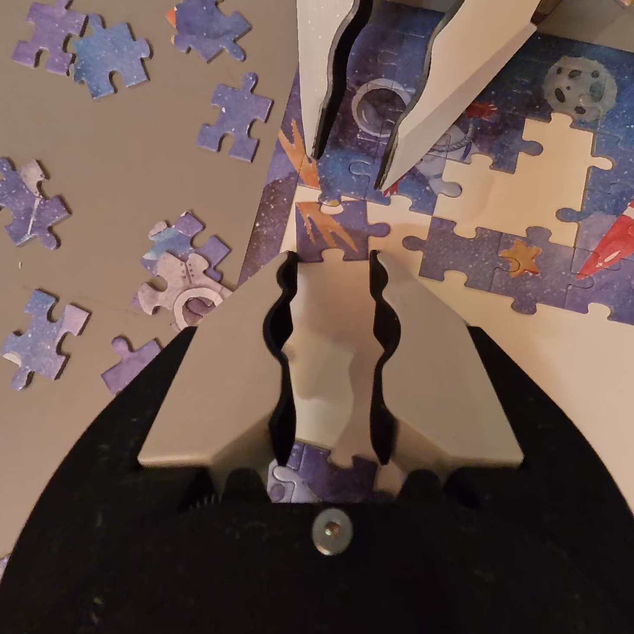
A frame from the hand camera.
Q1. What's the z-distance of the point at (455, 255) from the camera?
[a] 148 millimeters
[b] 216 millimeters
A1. a

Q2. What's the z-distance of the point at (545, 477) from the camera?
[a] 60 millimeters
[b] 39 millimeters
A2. a

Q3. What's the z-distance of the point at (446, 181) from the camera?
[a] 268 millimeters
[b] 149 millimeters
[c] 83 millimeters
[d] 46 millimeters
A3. b

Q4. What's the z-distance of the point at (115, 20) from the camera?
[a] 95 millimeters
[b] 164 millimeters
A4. b

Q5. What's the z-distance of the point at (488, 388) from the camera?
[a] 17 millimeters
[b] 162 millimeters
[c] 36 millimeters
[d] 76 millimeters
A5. d

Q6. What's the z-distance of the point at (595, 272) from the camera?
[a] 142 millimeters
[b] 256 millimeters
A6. a

